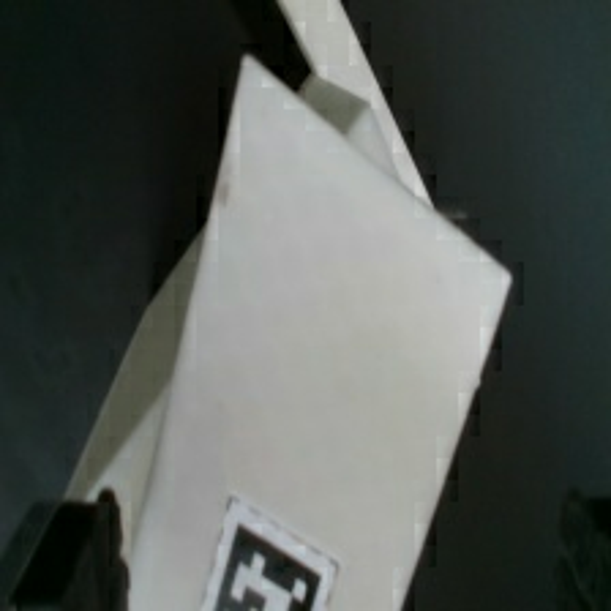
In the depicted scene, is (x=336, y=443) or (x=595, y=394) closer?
(x=336, y=443)

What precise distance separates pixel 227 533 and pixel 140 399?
5.6cm

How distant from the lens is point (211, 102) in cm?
23.5

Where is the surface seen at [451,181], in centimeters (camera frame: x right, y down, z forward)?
(8.5, -4.0, 25.8)

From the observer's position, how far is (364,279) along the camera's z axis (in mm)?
84

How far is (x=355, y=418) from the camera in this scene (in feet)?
0.292

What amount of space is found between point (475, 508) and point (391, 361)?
24.6cm

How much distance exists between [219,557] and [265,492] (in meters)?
0.013

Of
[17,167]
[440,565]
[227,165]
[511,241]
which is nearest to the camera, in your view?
[227,165]

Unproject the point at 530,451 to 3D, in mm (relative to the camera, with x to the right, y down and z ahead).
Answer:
(151, 58, 297)

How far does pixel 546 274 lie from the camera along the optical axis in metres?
0.275

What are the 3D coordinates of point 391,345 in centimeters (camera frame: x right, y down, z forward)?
(1.6, 0.5, 8.7)

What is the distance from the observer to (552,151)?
26.2cm

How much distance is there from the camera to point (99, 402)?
0.258 meters

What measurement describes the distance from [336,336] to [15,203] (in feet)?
0.734

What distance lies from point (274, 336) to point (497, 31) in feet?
0.712

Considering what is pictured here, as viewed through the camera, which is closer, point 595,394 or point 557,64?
point 557,64

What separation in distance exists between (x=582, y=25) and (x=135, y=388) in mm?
263

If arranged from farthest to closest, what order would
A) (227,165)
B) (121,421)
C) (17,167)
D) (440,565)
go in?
(440,565) → (17,167) → (121,421) → (227,165)

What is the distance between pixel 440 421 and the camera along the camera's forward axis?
0.091 metres

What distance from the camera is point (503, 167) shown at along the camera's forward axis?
0.260 m

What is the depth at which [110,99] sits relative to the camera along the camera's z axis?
23.0cm

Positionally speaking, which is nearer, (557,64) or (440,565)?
(557,64)
